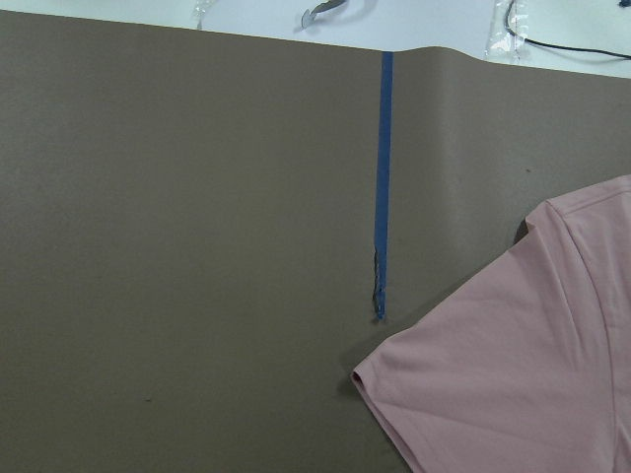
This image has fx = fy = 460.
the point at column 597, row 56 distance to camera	23 inches
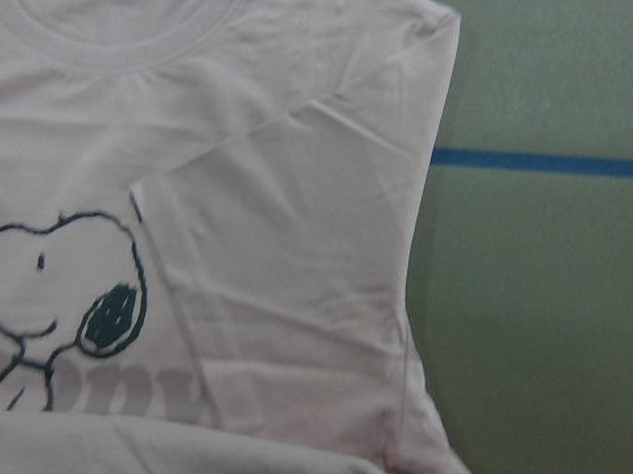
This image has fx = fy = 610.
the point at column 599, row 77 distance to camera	13 inches
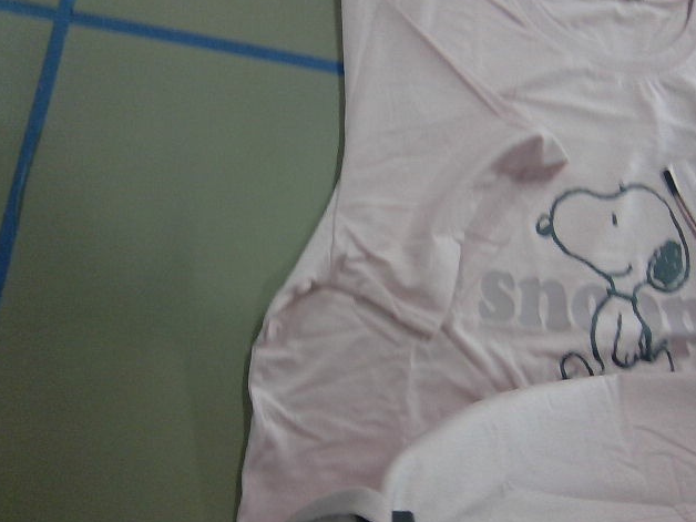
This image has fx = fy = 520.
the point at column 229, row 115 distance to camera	14 inches
